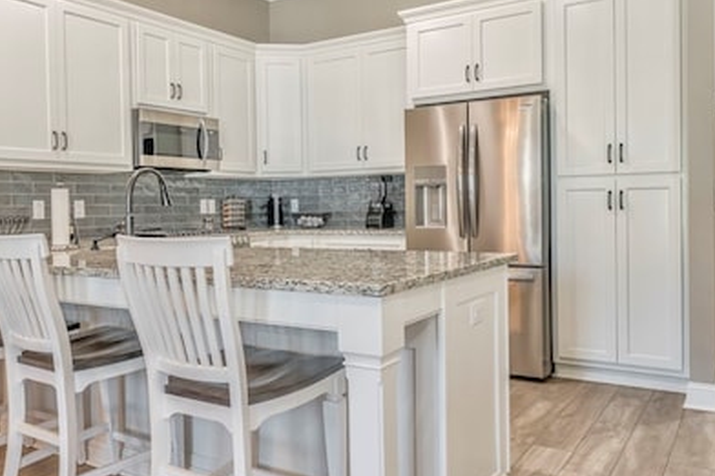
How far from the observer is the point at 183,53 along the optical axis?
4.22 metres

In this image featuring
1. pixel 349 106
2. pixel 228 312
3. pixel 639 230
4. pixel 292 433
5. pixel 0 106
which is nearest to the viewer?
pixel 228 312

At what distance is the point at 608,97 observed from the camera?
3.78 m

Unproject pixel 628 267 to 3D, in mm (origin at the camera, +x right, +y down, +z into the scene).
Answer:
(1522, 160, 3759)

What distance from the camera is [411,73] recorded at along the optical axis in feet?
14.2

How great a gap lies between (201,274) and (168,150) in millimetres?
2744

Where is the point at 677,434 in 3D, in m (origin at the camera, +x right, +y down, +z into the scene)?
(1.44, 0.89, 3.05)

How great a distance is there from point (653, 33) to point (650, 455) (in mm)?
2230

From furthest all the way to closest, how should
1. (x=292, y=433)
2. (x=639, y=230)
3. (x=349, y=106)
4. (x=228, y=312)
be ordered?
(x=349, y=106)
(x=639, y=230)
(x=292, y=433)
(x=228, y=312)

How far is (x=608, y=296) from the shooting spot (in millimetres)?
3825

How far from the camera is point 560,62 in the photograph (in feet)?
12.8

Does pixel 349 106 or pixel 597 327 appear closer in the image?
pixel 597 327

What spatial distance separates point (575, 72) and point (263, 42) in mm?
2808

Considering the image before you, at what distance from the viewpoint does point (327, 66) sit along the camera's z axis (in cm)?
495

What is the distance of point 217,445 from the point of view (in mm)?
2325

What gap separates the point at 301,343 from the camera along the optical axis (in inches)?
83.6

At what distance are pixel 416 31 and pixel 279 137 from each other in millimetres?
1386

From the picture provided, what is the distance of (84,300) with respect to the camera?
6.99 ft

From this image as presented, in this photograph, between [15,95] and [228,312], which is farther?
[15,95]

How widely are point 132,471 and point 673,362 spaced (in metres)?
2.87

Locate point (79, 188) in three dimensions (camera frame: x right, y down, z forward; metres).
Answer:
(-1.75, -0.31, 3.91)

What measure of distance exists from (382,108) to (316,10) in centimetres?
127

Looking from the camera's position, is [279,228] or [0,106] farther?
[279,228]
